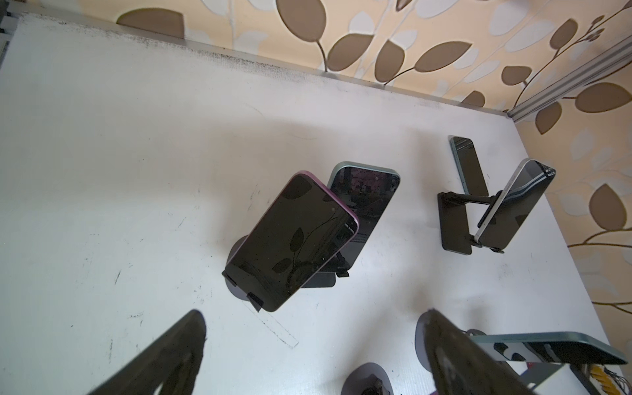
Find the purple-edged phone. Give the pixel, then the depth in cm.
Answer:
(291, 239), 20.1 cm

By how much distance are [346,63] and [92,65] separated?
0.43 meters

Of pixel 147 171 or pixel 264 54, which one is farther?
pixel 264 54

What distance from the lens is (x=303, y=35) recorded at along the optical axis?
0.41 meters

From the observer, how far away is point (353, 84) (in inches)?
19.02

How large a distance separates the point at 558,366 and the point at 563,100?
701 mm

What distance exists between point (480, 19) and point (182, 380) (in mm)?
640

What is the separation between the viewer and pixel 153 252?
0.871 ft

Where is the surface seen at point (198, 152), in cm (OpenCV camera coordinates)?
(-17.0, -6.0, 32.2)

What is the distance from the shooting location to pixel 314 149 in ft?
1.29

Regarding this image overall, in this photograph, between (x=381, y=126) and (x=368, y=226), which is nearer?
(x=368, y=226)

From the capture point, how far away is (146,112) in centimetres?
31.4

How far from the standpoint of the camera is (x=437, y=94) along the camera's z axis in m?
0.60

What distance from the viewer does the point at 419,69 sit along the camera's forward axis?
52.0 centimetres

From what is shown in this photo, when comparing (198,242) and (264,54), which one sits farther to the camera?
(264,54)

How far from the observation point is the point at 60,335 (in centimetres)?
21.9

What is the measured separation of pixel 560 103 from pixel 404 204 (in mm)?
646

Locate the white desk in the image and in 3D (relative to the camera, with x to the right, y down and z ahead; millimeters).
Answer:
(137, 171), at (-233, -30, 287)

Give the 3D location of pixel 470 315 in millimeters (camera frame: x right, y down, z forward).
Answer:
(283, 203, 401)
